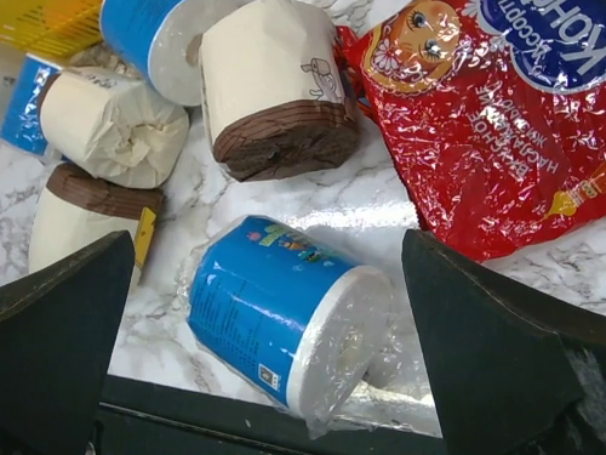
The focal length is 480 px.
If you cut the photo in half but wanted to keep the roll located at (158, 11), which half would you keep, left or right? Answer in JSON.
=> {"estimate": "left"}
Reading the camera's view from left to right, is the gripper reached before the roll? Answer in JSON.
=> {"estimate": "no"}
